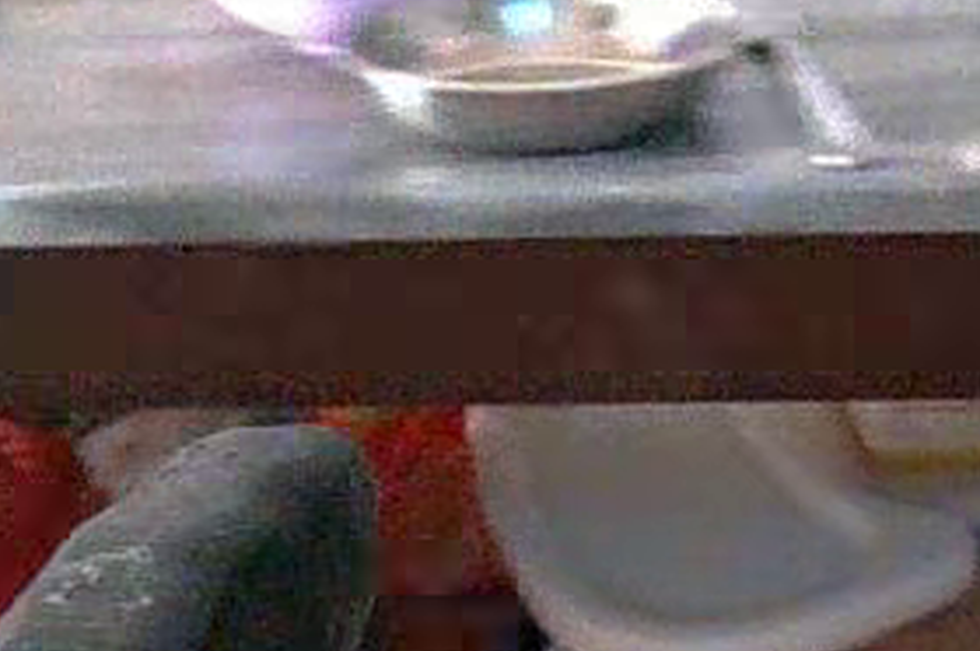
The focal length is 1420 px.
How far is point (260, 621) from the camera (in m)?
0.077
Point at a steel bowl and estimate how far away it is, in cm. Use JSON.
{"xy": [565, 92], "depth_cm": 42.3}
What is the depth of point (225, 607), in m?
0.073
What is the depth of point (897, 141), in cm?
45.6
